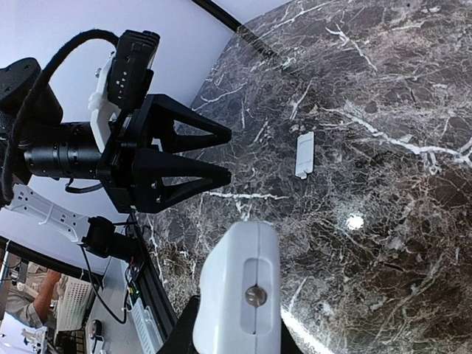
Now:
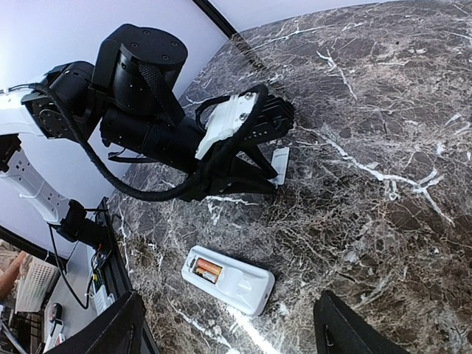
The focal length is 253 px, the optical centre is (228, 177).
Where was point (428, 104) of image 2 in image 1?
[454, 63]
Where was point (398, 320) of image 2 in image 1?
[454, 310]
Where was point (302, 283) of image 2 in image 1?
[345, 278]
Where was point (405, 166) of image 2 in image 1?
[442, 134]
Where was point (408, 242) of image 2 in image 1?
[457, 219]
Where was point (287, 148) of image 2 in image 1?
[311, 133]
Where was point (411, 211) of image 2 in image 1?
[456, 184]
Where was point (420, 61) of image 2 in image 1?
[437, 20]
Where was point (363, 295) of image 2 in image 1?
[413, 285]
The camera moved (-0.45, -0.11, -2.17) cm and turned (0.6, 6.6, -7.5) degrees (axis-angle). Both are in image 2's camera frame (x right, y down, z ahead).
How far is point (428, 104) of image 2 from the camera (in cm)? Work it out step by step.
In image 1: (454, 63)
Lens distortion: too large to triangulate
Estimated depth ≈ 21.0 cm
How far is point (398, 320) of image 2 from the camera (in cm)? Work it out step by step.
In image 1: (454, 310)
Lens distortion: too large to triangulate
Estimated depth ≈ 14.3 cm
